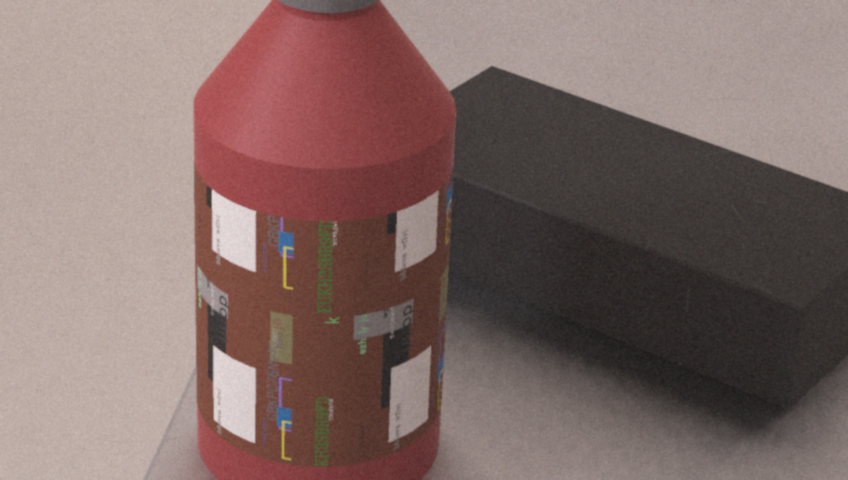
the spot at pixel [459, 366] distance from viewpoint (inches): 28.4
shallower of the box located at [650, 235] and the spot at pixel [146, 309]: box located at [650, 235]
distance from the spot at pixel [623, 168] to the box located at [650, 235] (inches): 1.6
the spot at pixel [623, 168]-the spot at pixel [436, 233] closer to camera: spot at pixel [436, 233]
